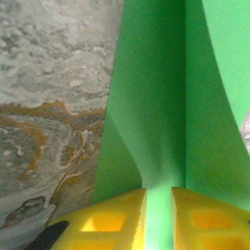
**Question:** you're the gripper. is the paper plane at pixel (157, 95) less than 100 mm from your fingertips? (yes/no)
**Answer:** yes

